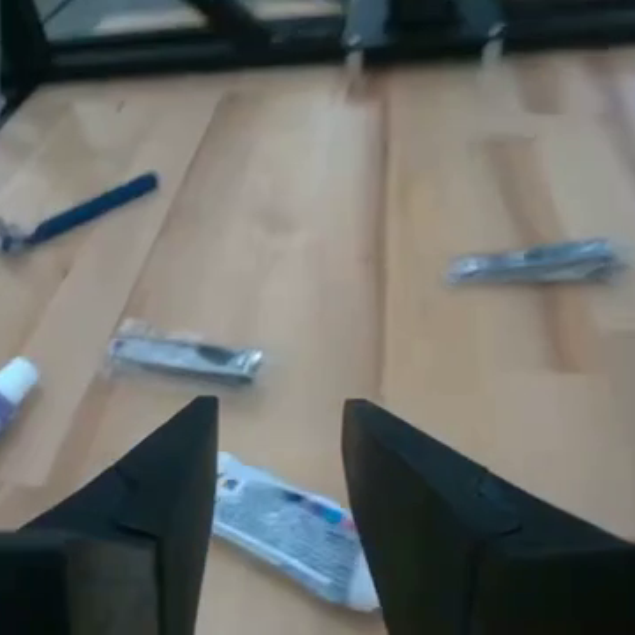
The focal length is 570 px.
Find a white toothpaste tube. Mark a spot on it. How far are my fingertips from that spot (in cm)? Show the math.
Where the fingertips would meet: pixel (294, 418), depth ≈ 10.9 cm
White toothpaste tube: pixel (283, 522), depth ≈ 20.0 cm
Forward = object depth - fingertip depth = 20.0 - 10.9 = 9.1 cm
Right of the fingertips ≈ 0.5 cm
Down from the fingertips ≈ 5.2 cm
Straight-line distance = √(forward² + right² + down²) = √(9.1² + 0.5² + 5.2²) = 10.5 cm
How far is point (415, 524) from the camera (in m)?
0.074
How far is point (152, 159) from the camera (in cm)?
41.9
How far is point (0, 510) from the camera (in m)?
0.233
